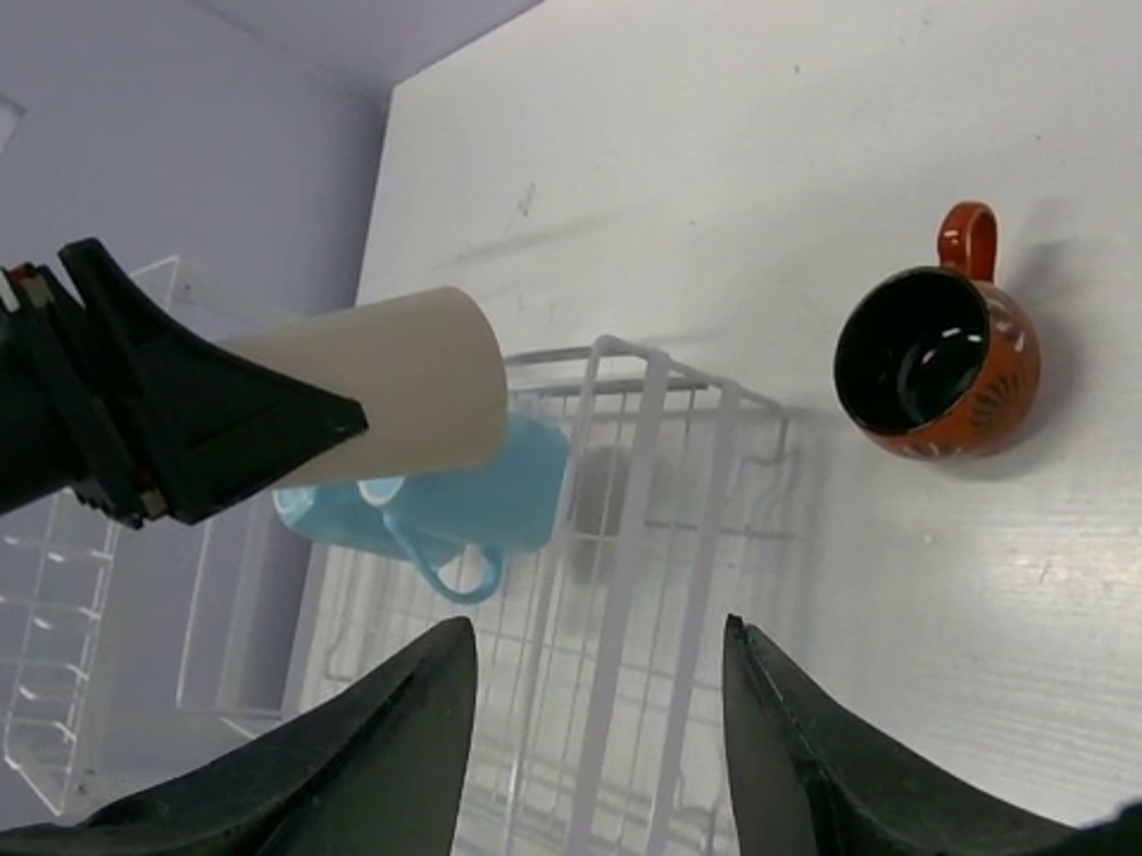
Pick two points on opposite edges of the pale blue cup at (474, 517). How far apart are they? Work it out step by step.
True span ≈ 9.8 cm
Edge pixels: (405, 549), (563, 477)
Apparent span = √((563 - 405)² + (549 - 477)²) = 174 px
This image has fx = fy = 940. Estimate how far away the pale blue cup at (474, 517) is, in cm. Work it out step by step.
Depth = focal length × true span / apparent span = 940 × 9.8 / 174 = 52.9 cm
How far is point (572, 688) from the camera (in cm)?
59.1
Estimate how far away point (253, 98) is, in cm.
85.5
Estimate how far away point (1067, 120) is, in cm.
42.1
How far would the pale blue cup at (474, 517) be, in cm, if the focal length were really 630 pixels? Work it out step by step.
Depth = focal length × true span / apparent span = 630 × 9.8 / 174 = 35.5 cm
